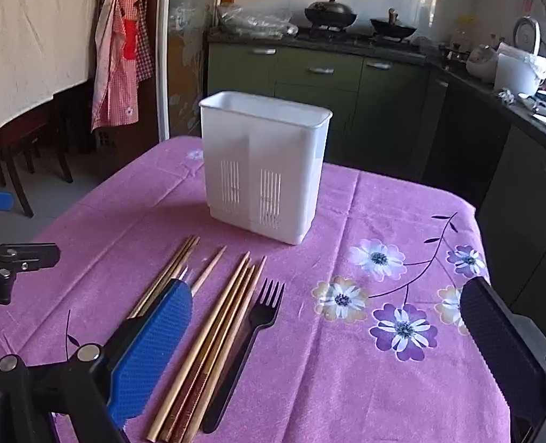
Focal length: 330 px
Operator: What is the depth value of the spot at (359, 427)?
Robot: 8.9 inches
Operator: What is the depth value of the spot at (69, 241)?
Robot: 15.2 inches
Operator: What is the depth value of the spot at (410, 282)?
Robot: 14.2 inches
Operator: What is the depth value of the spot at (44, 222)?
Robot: 58.5 inches
